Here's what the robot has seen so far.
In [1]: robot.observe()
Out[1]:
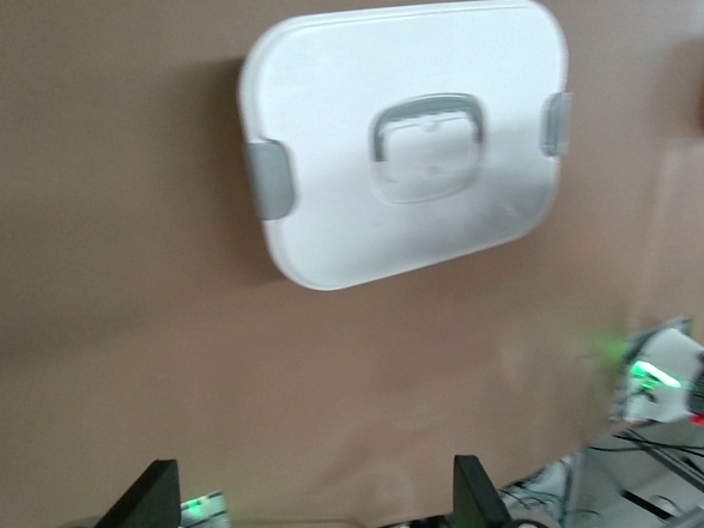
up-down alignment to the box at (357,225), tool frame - up: 0.099 m
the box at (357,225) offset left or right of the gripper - right: 0.018 m
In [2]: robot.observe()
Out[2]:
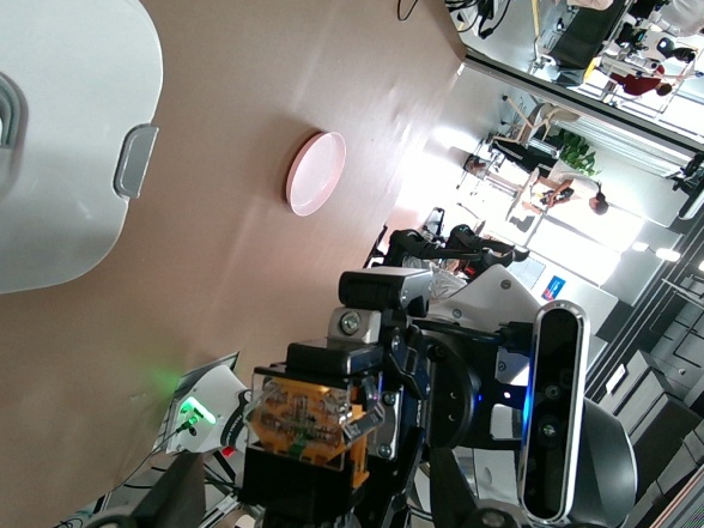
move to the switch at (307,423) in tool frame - left: 0.005 m; up: 0.011 m; forward: 0.011 m
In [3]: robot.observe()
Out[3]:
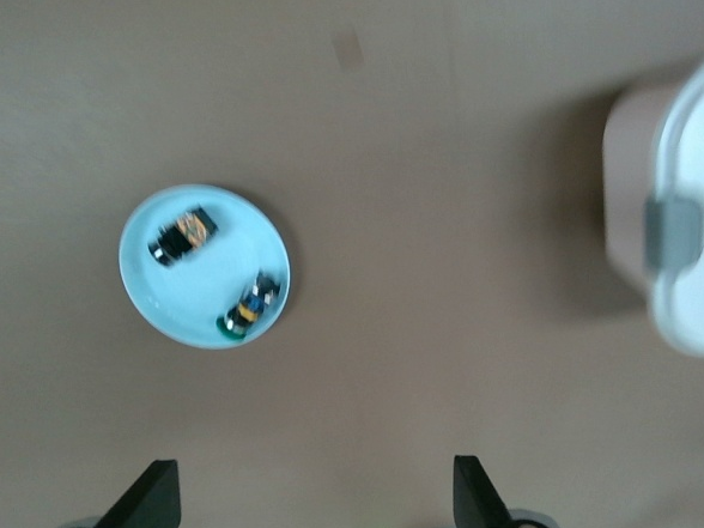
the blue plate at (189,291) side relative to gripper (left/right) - left
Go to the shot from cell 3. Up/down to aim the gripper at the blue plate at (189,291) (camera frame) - up
